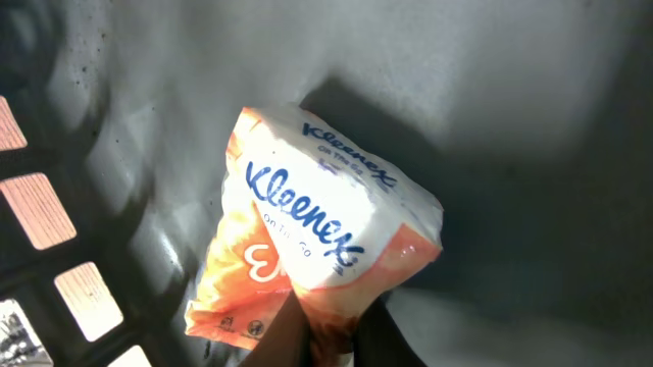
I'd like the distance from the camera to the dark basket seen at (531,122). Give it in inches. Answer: 3.2 in.
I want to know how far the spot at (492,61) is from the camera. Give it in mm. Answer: 80 mm.
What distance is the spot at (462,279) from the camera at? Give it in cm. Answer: 9.5 cm.
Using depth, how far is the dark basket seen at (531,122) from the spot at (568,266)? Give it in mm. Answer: 39 mm.
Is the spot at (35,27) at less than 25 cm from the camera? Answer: Yes.
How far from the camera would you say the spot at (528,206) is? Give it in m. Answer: 0.085 m.
